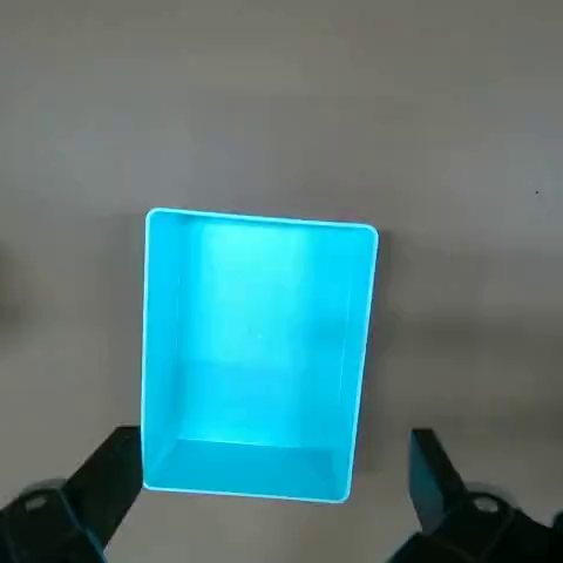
Does the tray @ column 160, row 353 lie on the left-hand or right-hand side of the gripper?
I'm going with left.
How much more must the gripper move forward for its fingers to be level with the tray, in centimetres?
Roughly 37.2 centimeters.
